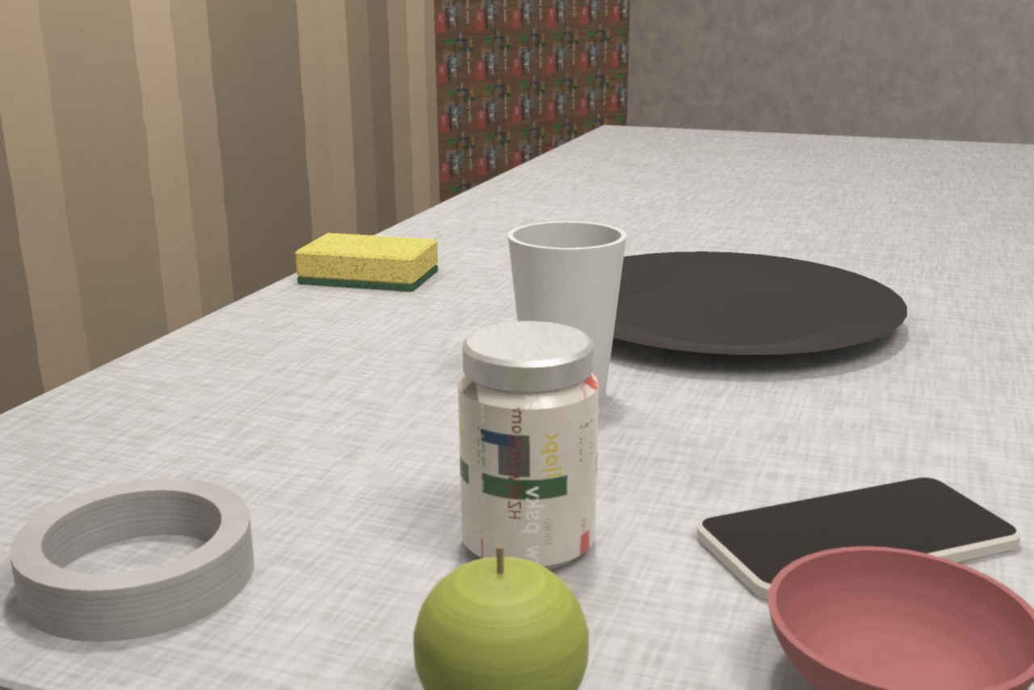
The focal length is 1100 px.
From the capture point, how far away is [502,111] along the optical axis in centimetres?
464.1

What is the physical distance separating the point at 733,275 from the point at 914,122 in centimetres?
346.7

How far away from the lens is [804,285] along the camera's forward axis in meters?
0.896

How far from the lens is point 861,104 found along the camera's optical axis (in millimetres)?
4204

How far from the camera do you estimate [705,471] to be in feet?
1.945

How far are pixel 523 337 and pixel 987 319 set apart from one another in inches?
19.61

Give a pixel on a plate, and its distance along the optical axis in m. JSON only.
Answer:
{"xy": [750, 304], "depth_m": 0.866}

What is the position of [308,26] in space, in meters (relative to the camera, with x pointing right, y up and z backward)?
(-0.289, 0.442, -1.524)

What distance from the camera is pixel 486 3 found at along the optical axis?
4.447 meters

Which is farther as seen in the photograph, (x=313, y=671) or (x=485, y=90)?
(x=485, y=90)

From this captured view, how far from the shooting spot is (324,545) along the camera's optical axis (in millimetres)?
520

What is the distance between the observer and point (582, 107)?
4938 mm

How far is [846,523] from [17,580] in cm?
36.9

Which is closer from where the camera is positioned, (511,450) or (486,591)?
(486,591)

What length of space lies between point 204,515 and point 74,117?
0.752m

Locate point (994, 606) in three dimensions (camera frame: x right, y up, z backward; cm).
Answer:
(18.4, -10.1, -42.3)

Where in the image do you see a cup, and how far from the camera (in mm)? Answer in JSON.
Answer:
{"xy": [570, 280], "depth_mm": 634}

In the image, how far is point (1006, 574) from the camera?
0.492 metres

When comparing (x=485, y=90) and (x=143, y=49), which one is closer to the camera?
(x=143, y=49)
